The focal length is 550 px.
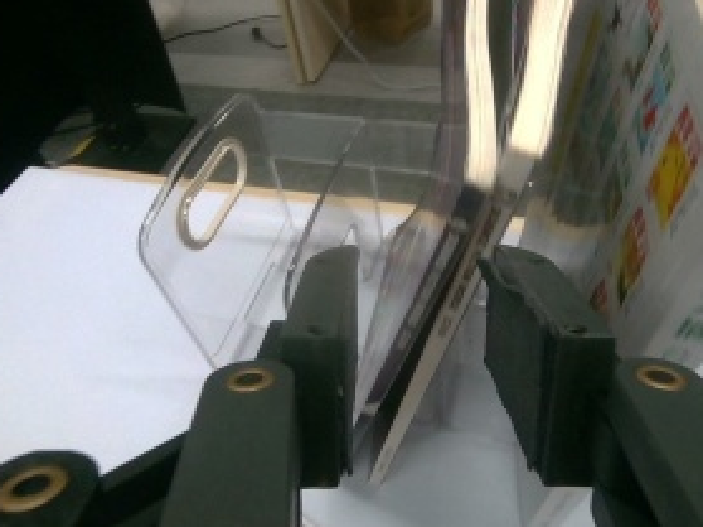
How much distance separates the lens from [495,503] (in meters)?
0.312

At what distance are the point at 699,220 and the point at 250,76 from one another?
191.4cm

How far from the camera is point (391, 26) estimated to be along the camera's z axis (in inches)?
74.37

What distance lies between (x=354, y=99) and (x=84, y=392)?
1470 millimetres

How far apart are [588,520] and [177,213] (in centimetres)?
28.7

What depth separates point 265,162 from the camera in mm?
394

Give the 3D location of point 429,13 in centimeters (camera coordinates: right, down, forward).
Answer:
(28.8, -91.8, 198.4)

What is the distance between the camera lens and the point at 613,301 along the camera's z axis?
17.6 centimetres

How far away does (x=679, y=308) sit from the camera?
0.130 meters

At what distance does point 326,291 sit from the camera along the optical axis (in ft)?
0.286

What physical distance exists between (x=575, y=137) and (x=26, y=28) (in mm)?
1627

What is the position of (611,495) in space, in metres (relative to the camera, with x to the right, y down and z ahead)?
(0.034, 0.031, 0.071)

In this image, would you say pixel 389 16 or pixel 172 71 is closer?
pixel 172 71

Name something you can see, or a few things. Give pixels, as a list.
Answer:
- leaning magazine (434, 263)

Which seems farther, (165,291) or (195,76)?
(195,76)

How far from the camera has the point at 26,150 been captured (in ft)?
5.029

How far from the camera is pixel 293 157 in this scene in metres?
0.392

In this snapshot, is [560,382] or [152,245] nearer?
[560,382]
